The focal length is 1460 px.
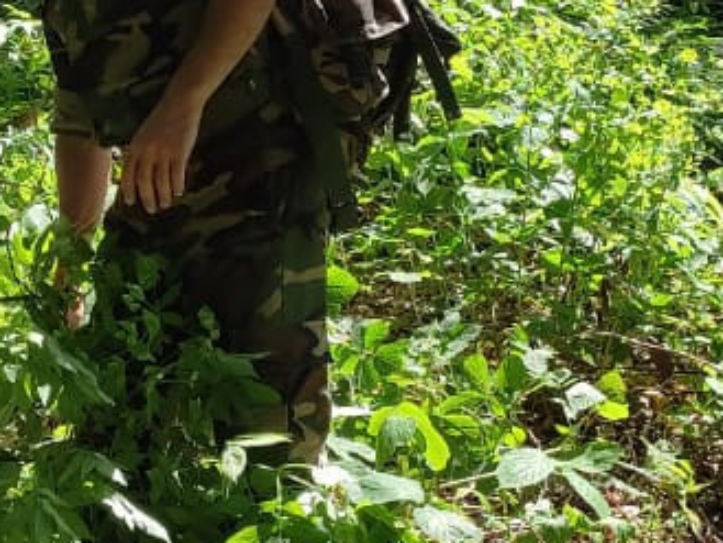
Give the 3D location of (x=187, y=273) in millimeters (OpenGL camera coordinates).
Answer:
(-382, -5, -3140)

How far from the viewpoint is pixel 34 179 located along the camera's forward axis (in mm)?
4400

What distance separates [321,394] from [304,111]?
24.4 inches

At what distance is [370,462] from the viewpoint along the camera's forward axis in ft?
10.4

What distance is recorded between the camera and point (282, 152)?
3178mm

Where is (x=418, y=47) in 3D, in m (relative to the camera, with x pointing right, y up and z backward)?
(0.12, 0.50, -3.33)

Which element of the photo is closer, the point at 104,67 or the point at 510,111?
the point at 104,67

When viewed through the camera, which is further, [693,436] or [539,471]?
[693,436]

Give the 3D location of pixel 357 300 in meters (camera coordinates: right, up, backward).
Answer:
(-0.03, -0.10, -5.32)

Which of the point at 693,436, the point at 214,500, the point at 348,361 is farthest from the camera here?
the point at 693,436

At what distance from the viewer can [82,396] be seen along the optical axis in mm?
2698

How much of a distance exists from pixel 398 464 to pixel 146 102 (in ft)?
3.14

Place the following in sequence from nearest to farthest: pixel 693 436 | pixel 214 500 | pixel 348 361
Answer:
1. pixel 214 500
2. pixel 348 361
3. pixel 693 436

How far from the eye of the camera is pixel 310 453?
315cm

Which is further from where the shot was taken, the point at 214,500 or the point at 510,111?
the point at 510,111

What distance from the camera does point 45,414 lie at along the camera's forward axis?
288cm

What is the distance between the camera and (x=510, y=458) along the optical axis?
2849 millimetres

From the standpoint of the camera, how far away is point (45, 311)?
10.1ft

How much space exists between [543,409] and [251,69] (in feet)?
7.50

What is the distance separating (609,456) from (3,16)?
5.30 metres

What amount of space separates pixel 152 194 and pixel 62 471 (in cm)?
61

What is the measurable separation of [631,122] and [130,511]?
11.6 ft

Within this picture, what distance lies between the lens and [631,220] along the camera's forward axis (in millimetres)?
5271
